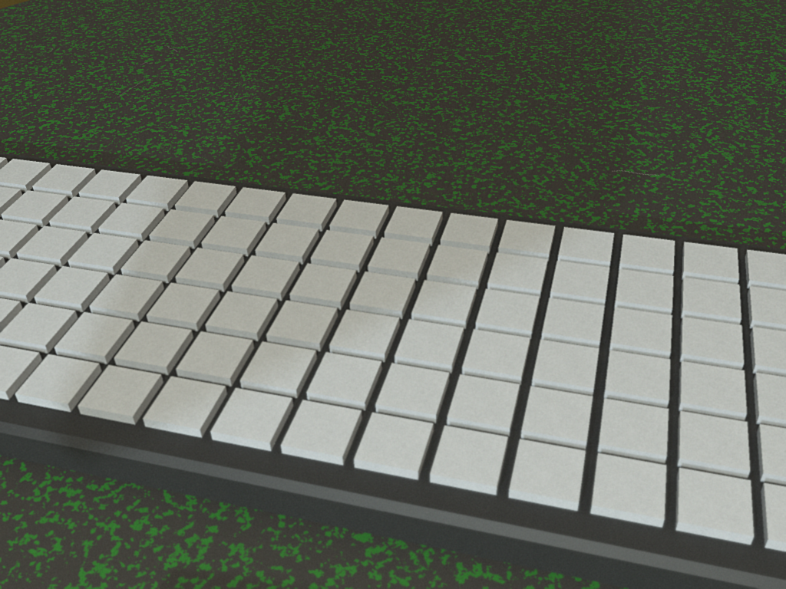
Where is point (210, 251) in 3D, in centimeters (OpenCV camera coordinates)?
(-5.9, -1.4, 28.2)

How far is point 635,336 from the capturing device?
0.244 m

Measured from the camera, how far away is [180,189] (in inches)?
12.32

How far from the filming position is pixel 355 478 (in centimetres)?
21.1

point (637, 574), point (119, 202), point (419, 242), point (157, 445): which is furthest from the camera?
point (119, 202)

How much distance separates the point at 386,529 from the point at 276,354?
60 millimetres

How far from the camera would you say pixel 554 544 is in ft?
0.646

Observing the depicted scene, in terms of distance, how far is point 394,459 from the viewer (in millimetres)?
212

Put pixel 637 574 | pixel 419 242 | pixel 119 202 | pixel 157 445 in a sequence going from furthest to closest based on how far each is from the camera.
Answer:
pixel 119 202 > pixel 419 242 > pixel 157 445 > pixel 637 574

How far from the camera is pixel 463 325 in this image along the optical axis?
0.252 m

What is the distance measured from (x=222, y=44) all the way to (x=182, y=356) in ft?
0.848

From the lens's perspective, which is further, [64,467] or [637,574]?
[64,467]

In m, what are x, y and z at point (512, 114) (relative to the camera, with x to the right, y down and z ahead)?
(0.053, -0.080, 0.385)

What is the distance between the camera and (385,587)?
0.203 metres

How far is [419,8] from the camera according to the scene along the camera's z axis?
1.599ft

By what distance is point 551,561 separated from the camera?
0.200 metres

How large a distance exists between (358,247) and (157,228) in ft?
0.227

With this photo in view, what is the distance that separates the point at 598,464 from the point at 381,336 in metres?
0.071

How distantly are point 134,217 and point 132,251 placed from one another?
0.017 metres

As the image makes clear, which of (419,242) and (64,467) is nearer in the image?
(64,467)

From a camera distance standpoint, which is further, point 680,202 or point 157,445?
point 680,202

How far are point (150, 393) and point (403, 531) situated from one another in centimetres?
7.8

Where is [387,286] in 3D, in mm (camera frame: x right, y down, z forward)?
(-2, -2, 265)
